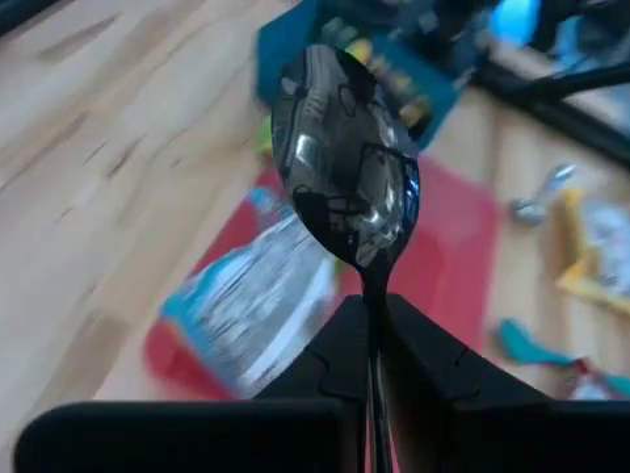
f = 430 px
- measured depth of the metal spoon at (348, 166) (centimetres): 10.2
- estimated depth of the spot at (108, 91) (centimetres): 38.1
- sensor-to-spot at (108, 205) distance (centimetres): 32.5
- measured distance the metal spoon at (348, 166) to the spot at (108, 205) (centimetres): 27.6
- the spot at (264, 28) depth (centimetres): 38.8
